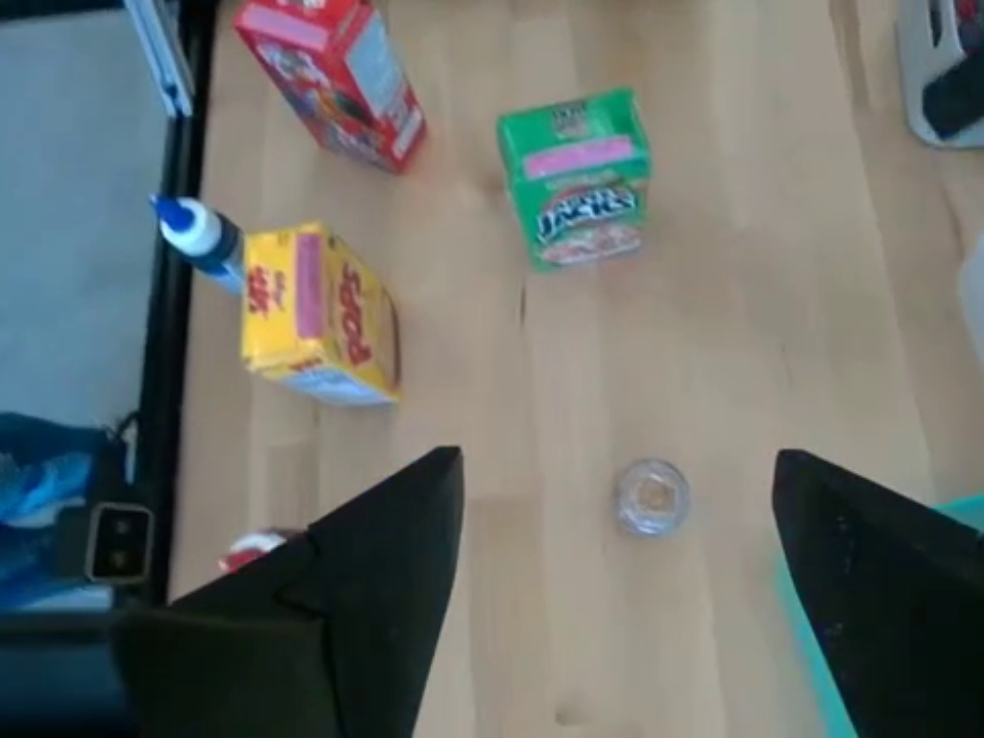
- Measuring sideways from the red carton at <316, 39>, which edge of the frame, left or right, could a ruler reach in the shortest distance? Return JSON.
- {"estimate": "left"}
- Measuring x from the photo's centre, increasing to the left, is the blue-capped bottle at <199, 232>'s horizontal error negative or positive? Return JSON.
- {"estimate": "positive"}
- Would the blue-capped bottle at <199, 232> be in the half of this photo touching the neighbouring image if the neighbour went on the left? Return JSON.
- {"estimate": "yes"}
